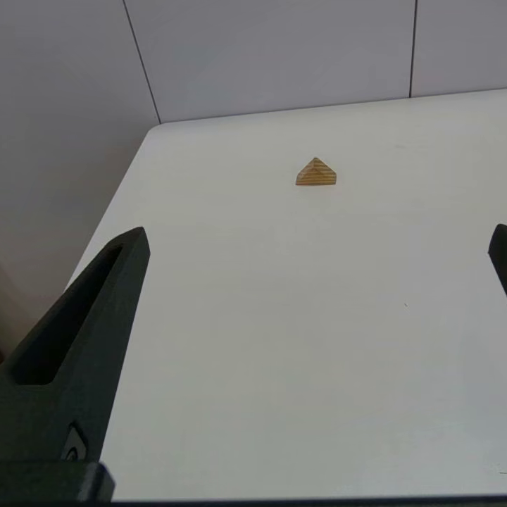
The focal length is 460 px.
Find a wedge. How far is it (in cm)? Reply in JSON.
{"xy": [317, 173], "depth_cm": 54.3}
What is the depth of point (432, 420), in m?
0.310
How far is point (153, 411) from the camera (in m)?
0.336
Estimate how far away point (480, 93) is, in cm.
68.7
